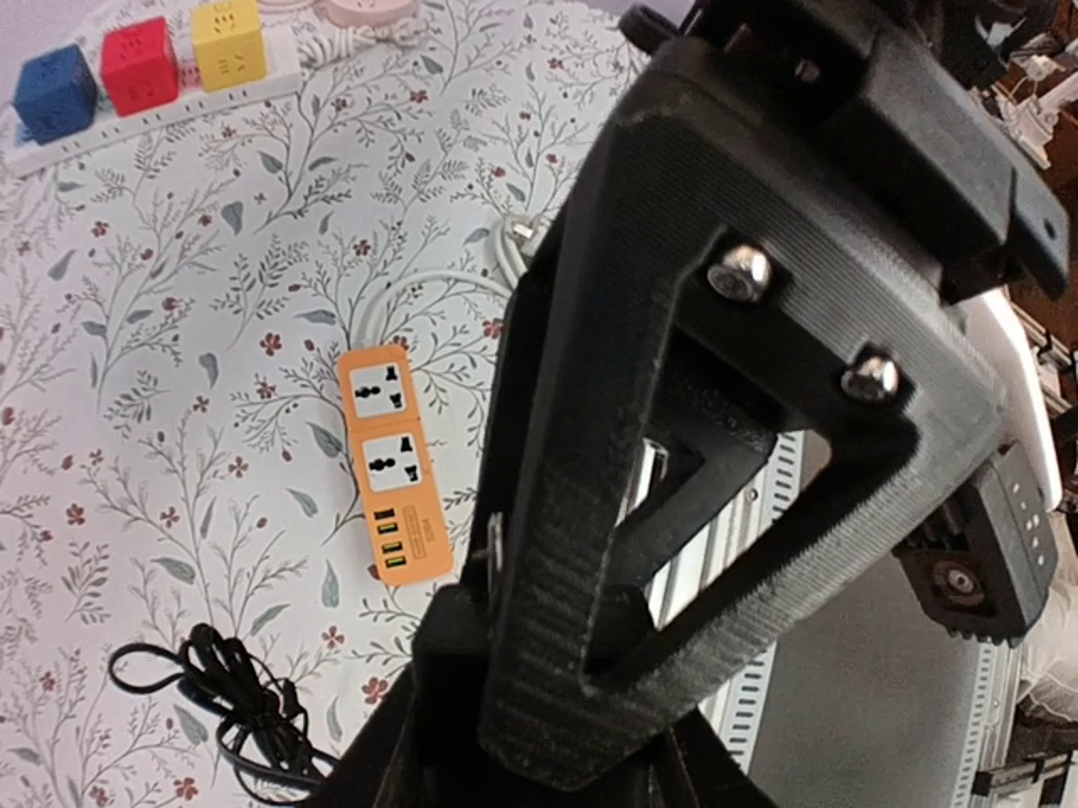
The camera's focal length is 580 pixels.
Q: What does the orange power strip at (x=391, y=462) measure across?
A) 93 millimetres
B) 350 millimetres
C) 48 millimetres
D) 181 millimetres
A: C
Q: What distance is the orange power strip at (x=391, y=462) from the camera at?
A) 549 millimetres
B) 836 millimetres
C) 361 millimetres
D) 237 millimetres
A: C
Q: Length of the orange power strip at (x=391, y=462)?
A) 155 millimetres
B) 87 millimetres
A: A
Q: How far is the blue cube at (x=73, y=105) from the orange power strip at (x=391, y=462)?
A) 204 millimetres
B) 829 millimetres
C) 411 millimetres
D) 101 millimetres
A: C
